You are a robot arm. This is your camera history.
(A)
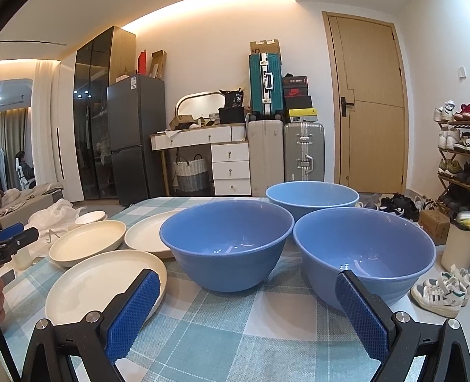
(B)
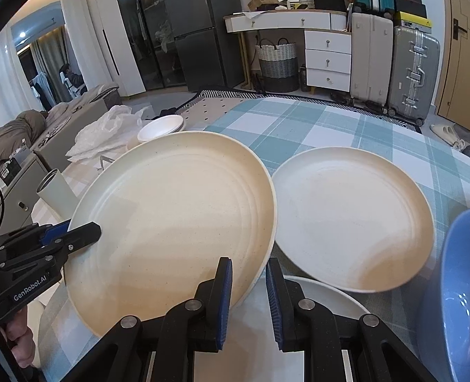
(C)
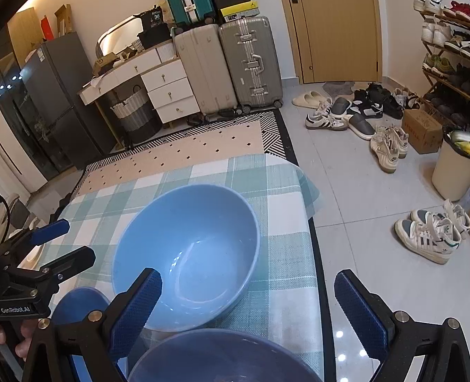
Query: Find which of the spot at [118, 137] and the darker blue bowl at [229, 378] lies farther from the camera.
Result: the spot at [118, 137]
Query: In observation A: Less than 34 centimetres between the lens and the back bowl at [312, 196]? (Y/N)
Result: N
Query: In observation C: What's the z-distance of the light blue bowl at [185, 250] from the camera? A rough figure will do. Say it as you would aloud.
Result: thirty-one centimetres
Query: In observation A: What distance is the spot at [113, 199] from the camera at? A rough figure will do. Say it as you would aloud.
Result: two hundred eighty-four centimetres
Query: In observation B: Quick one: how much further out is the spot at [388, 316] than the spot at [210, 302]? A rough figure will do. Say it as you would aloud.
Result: seven centimetres
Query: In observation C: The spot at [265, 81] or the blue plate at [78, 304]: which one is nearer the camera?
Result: the blue plate at [78, 304]
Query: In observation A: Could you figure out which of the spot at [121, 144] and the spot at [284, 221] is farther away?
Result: the spot at [121, 144]
